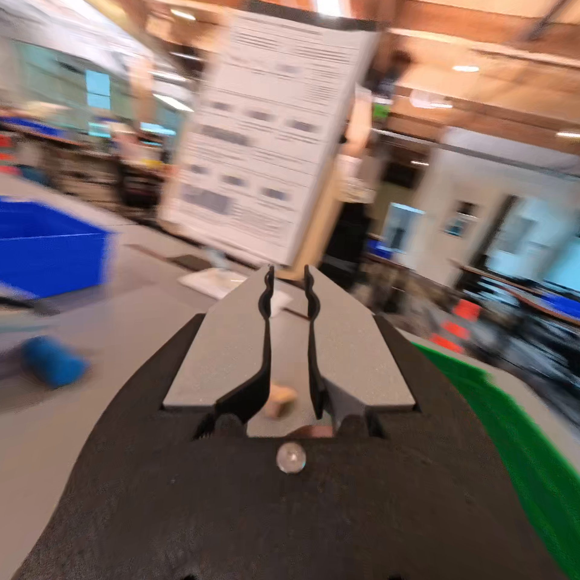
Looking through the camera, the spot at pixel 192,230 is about 0.5m away.
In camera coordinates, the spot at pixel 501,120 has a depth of 4.6m.
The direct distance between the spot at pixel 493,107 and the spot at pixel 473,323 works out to 4.0m.
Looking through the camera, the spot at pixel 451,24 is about 2.9m away.
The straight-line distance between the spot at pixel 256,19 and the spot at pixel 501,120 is 6.4m.
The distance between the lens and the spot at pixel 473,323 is 3.8m.
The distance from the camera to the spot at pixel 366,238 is 1.9m.
